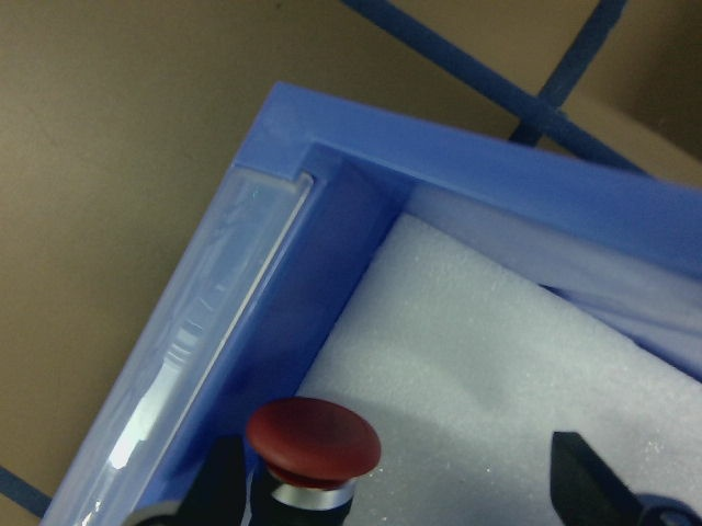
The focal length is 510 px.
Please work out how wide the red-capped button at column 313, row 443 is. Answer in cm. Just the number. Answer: 3.7
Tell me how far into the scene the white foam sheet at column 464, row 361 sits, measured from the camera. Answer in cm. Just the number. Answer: 17.1
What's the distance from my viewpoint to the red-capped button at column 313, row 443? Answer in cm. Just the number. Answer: 13.3
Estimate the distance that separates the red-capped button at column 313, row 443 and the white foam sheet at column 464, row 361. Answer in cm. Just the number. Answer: 6.2
